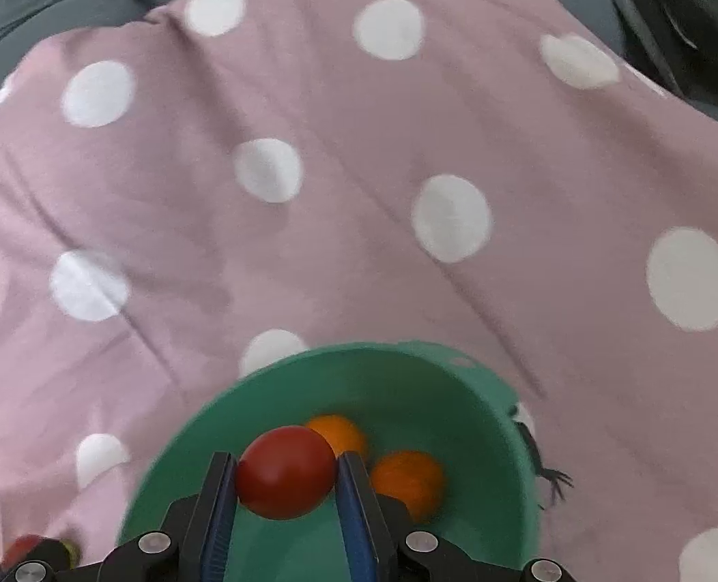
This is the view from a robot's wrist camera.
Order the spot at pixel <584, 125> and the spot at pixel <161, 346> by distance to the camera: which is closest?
the spot at pixel <584, 125>
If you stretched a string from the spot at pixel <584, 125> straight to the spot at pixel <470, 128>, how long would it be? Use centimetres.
9.2 centimeters
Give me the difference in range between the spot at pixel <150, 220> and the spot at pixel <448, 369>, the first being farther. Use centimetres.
14.1 centimeters
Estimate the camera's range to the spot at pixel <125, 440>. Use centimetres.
33.5 centimeters
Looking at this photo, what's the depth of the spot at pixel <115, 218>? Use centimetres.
30.5 centimeters
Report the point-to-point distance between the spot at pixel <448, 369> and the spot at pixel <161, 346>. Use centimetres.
27.0 centimeters
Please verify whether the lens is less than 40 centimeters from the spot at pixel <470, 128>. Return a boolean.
true
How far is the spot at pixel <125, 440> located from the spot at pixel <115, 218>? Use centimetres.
20.9 centimeters
